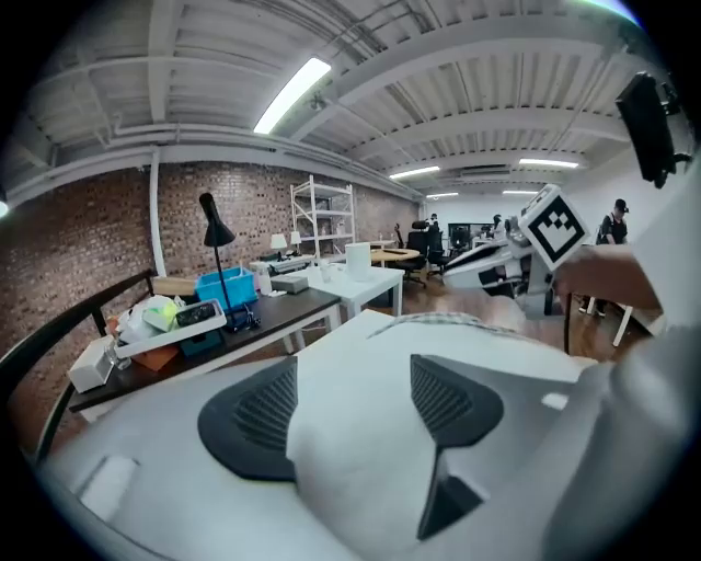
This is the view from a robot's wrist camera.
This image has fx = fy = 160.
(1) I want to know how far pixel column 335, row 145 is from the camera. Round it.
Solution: 2.91 meters
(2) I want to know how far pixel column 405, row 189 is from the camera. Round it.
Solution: 4.99 meters
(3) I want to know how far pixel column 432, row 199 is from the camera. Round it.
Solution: 5.27 meters
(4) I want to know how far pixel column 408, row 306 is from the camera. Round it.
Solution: 2.32 meters
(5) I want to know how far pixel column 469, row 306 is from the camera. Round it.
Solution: 2.10 meters
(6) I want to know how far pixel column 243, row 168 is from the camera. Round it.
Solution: 2.05 meters
